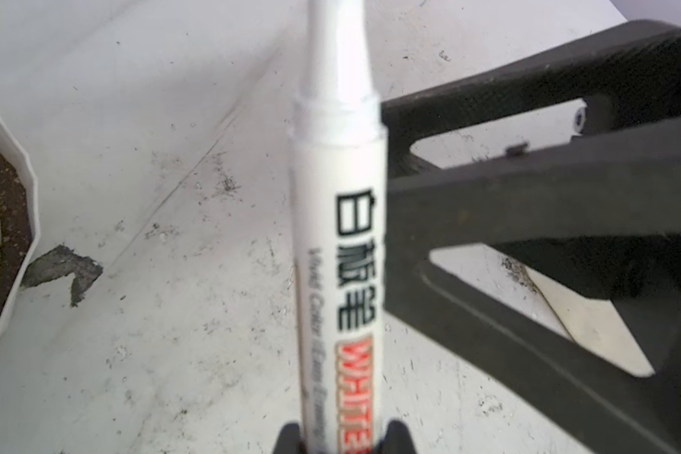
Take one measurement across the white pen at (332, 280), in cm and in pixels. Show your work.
True span ≈ 1.2 cm
Opposite edges: (297, 280), (382, 280)
Apparent span = 382 - 297 = 85 px
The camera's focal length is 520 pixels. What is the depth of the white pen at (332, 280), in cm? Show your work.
Distance from the camera = focal length · true span / apparent span = 520 · 1.2 / 85 = 7.3 cm
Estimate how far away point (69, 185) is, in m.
0.25
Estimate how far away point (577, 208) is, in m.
0.07
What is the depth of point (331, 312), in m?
0.07
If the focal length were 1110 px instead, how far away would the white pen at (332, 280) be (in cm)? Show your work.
Distance from the camera = focal length · true span / apparent span = 1110 · 1.2 / 85 = 15.7 cm
